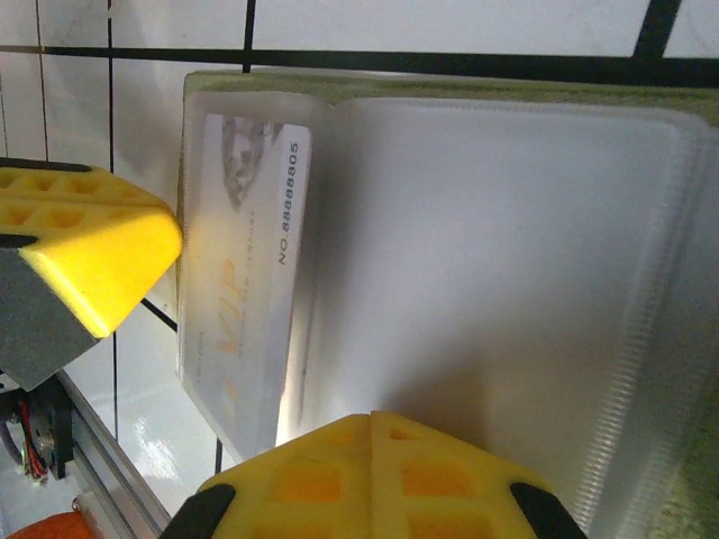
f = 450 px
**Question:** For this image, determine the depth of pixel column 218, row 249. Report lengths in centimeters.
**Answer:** 12.6

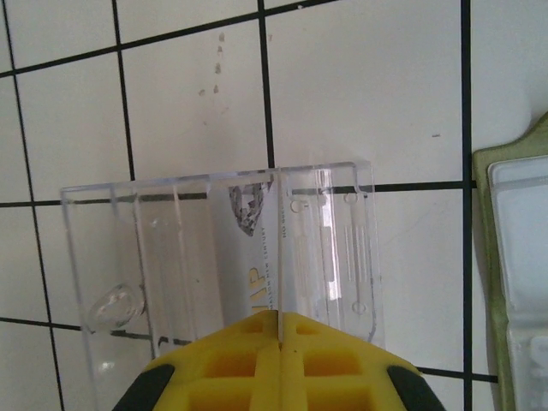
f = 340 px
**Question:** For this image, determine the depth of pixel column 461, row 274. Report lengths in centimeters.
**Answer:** 16.9

